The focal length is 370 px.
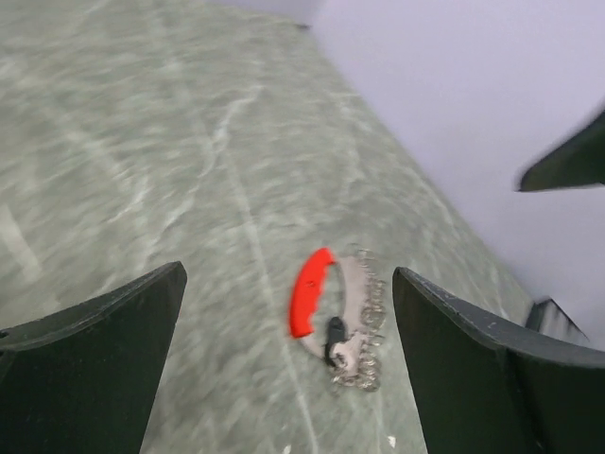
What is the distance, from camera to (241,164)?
424 millimetres

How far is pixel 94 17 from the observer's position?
1.414 feet

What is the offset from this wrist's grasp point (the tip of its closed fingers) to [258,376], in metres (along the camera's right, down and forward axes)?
(-0.028, 0.100, 0.145)

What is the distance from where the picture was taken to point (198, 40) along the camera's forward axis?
524mm

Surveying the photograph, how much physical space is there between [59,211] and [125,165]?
7.6 centimetres

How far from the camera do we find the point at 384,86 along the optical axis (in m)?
0.726

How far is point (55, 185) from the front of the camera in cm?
29.3

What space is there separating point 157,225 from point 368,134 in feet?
1.406

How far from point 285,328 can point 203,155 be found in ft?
0.667

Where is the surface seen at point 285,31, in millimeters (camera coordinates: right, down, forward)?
(-31, -375, 698)

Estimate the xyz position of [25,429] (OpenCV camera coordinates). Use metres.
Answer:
(-0.051, 0.037, 0.068)

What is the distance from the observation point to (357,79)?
2.480ft

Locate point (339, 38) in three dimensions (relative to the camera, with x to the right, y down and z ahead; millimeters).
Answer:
(79, -391, 753)

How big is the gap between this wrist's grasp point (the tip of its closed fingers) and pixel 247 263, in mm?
207

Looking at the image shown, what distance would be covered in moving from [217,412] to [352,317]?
0.553 feet

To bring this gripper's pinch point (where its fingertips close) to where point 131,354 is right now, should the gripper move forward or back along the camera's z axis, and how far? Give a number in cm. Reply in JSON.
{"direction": "back", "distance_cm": 4.4}

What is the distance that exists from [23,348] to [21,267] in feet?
0.755

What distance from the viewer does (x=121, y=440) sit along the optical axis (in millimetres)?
100

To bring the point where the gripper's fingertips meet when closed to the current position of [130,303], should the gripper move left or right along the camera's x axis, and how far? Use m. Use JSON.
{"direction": "left", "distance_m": 0.042}

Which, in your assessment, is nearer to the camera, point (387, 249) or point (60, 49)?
point (60, 49)

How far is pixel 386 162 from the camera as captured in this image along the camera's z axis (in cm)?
61.6

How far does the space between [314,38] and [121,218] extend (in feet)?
2.135

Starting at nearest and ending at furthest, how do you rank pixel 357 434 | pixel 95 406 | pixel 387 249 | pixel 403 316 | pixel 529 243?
pixel 95 406 < pixel 403 316 < pixel 357 434 < pixel 387 249 < pixel 529 243

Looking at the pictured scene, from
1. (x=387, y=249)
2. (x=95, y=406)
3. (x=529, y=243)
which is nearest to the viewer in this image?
(x=95, y=406)

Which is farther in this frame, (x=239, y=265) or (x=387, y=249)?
(x=387, y=249)

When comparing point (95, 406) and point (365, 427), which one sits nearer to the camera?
point (95, 406)

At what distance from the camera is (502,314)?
0.541 metres
